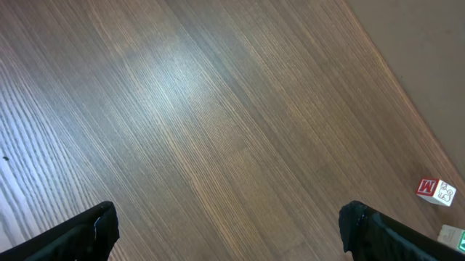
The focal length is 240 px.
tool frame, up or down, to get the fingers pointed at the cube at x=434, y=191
Down

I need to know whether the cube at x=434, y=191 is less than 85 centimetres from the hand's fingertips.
Yes

